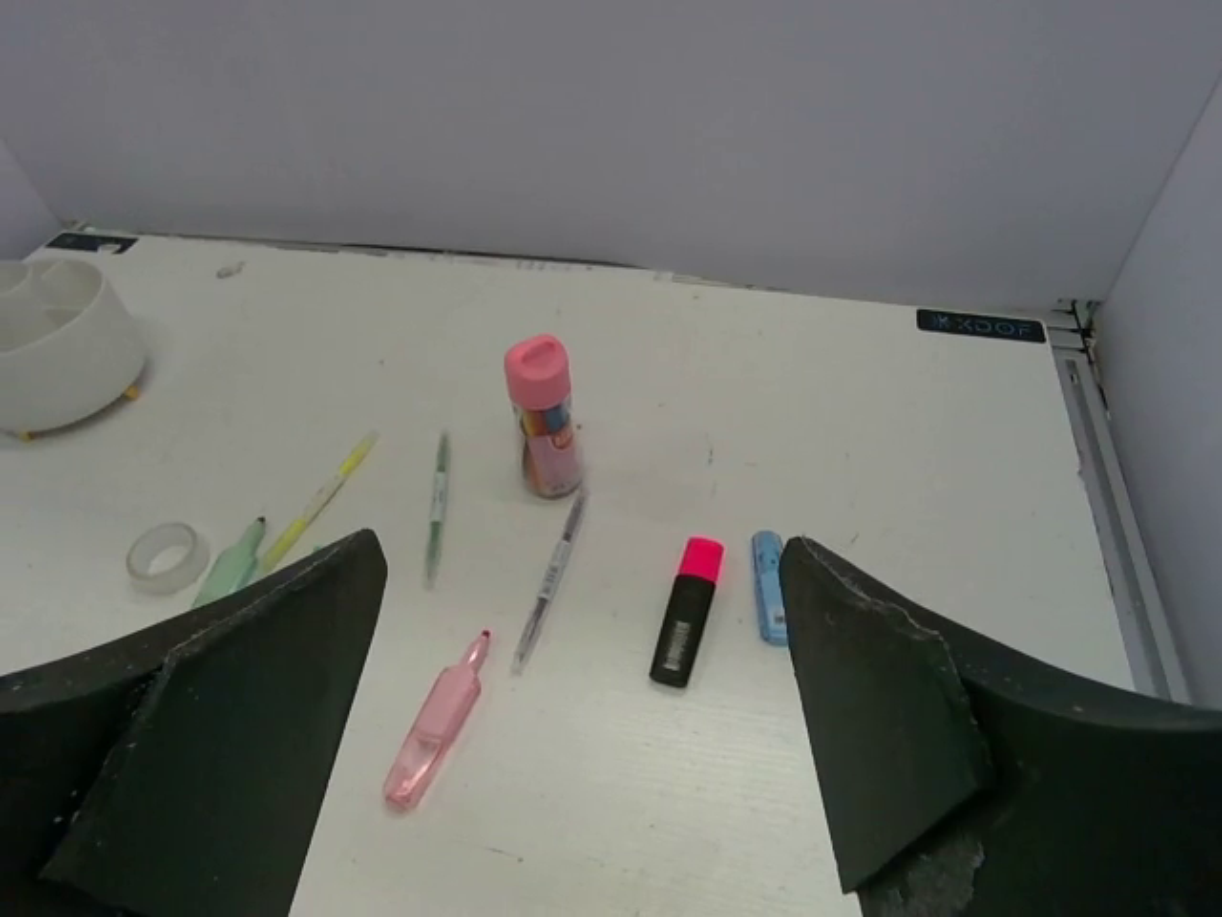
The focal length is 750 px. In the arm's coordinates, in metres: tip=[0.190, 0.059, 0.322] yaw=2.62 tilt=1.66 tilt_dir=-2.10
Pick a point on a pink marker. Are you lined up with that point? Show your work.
Pink marker: at (451, 698)
Where the gripper would land if lowered vertically: below the image
Offset right in the image ≈ -0.111 m
Offset up in the image ≈ 0.123 m
Image right, in the arm's axes = (cos(yaw), sin(yaw)) = (cos(2.62), sin(2.62)) = (-0.867, 0.498)
Image up, in the arm's axes = (-sin(yaw), cos(yaw)) = (-0.498, -0.867)
Move = offset right × image right + offset up × image up = -0.111 × (-0.867, 0.498) + 0.123 × (-0.498, -0.867) = (0.035, -0.162) m
Goal = tip + move = (0.190, 0.059) + (0.035, -0.162) = (0.225, -0.103) m
Length of the move = √(0.035² + (-0.162)²) = 0.166 m
Lined up (within 0.02 m)? 0.166 ≥ 0.02, so no
